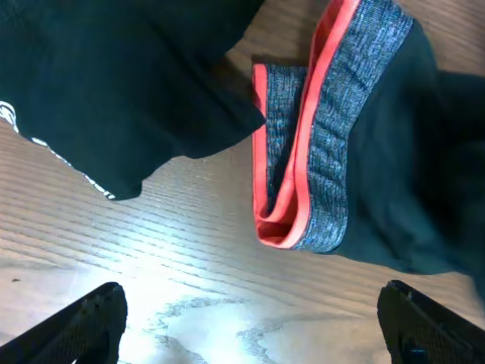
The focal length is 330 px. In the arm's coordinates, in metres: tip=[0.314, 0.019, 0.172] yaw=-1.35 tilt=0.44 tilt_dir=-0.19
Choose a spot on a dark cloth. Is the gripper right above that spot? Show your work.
Dark cloth: at (86, 70)
Spot straight below the gripper: (211, 210)
Gap right in the picture ≈ -0.078 m
Gap up in the picture ≈ 0.093 m
Picture right, in the arm's axes = (cos(yaw), sin(yaw)) = (cos(-1.35), sin(-1.35)) = (0.219, -0.976)
Picture up, in the arm's axes = (-sin(yaw), cos(yaw)) = (0.976, 0.219)
Move = gap right × picture right + gap up × picture up = -0.078 × (0.219, -0.976) + 0.093 × (0.976, 0.219) = (0.074, 0.096) m
Goal = tip + move = (0.314, 0.019) + (0.074, 0.096) = (0.388, 0.115) m
Length of the move = √(0.074² + 0.096²) = 0.121 m
Lined up (within 0.02 m)? 0.121 ≥ 0.02, so no
